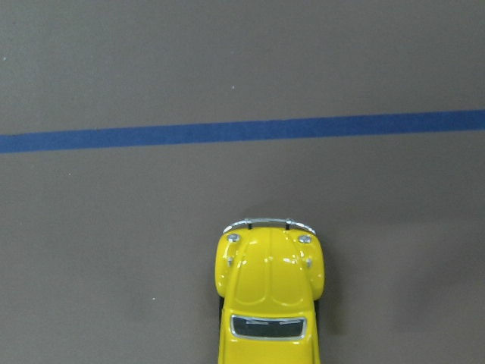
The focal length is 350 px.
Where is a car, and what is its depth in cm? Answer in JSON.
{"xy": [270, 267], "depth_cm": 14.8}
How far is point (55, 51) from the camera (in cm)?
18.6
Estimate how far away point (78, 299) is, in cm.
17.7
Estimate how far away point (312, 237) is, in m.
0.157
